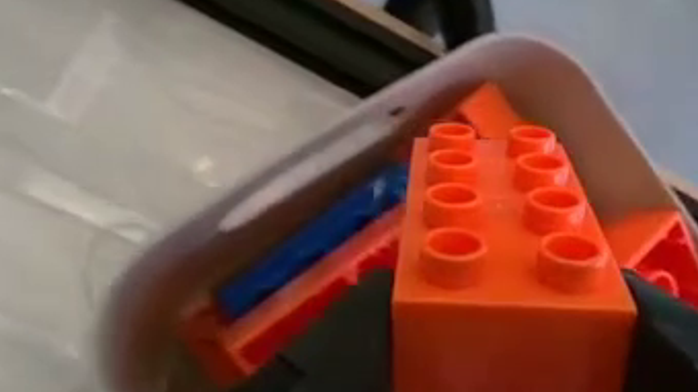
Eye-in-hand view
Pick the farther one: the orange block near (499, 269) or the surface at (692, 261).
The surface at (692, 261).
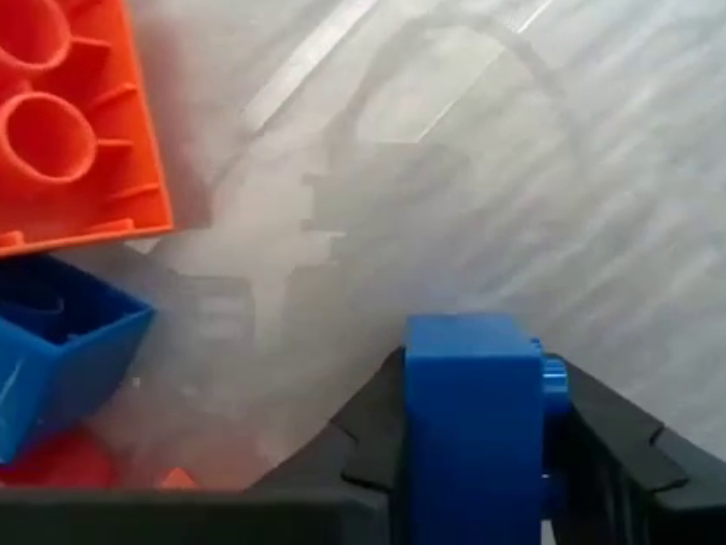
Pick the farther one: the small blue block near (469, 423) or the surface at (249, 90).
The surface at (249, 90).
